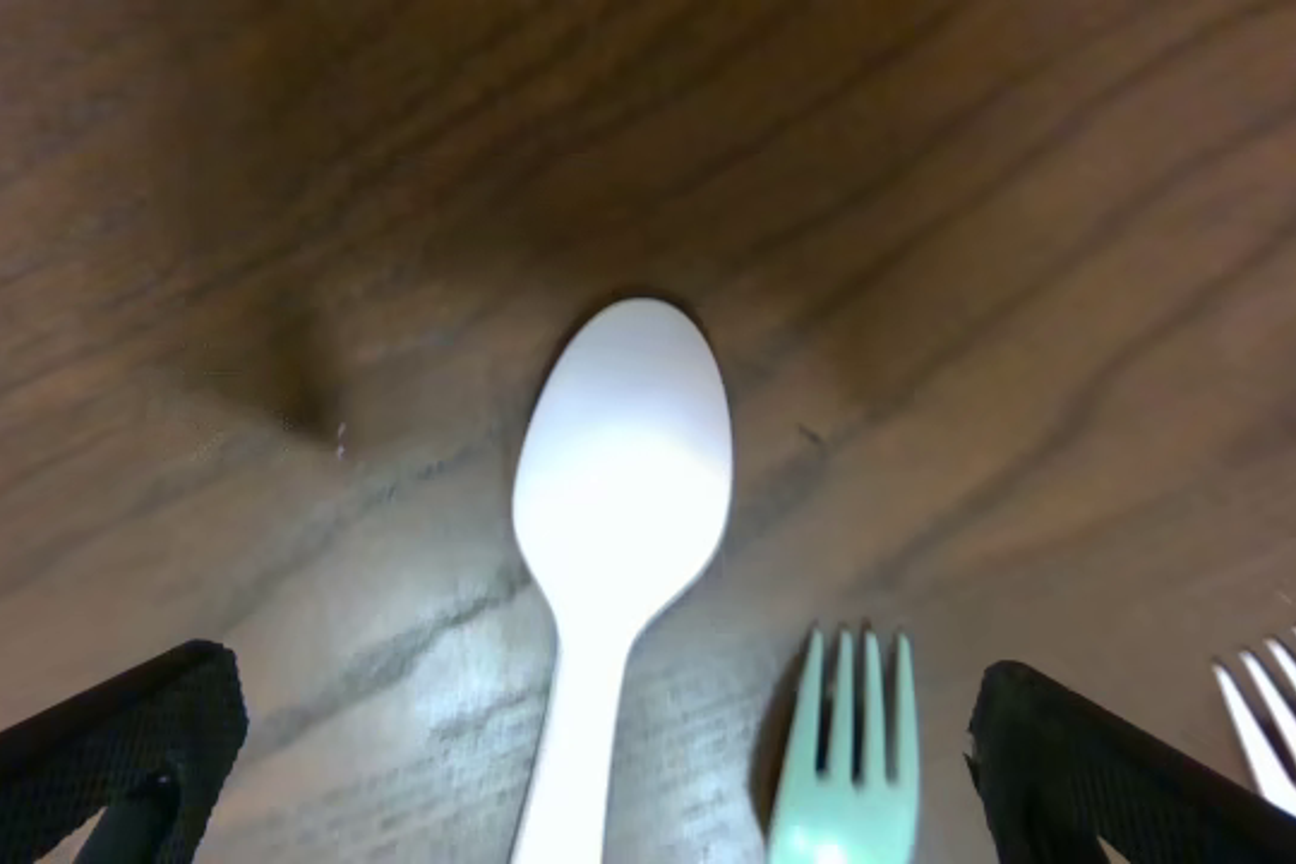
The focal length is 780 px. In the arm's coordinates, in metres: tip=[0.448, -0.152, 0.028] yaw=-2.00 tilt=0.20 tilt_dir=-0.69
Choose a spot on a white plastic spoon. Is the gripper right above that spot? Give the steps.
White plastic spoon: at (620, 502)
Where the gripper would land: (589, 596)
Error right in the image ≈ 0.006 m
Error up in the image ≈ 0.017 m
Image right, in the arm's axes = (cos(yaw), sin(yaw)) = (cos(-2.00), sin(-2.00)) = (-0.416, -0.909)
Image up, in the arm's axes = (-sin(yaw), cos(yaw)) = (0.909, -0.416)
Move = error right × image right + error up × image up = 0.006 × (-0.416, -0.909) + 0.017 × (0.909, -0.416) = (0.013, -0.013) m
Target = tip + move = (0.448, -0.152) + (0.013, -0.013) = (0.461, -0.165) m
Length of the move = √(0.013² + (-0.013)²) = 0.018 m
Lined up (within 0.02 m)? 0.018 < 0.02, so yes
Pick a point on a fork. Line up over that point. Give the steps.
Fork: at (843, 814)
Where the gripper would land: (589, 596)
Error right in the image ≈ 0.044 m
Error up in the image ≈ -0.040 m
Image right, in the arm's axes = (cos(yaw), sin(yaw)) = (cos(-2.00), sin(-2.00)) = (-0.416, -0.909)
Image up, in the arm's axes = (-sin(yaw), cos(yaw)) = (0.909, -0.416)
Move = error right × image right + error up × image up = 0.044 × (-0.416, -0.909) + (-0.040) × (0.909, -0.416) = (-0.055, -0.023) m
Target = tip + move = (0.448, -0.152) + (-0.055, -0.023) = (0.393, -0.175) m
Length of the move = √((-0.055)² + (-0.023)²) = 0.060 m
Lined up before the move (within 0.02 m)? 0.060 ≥ 0.02, so no
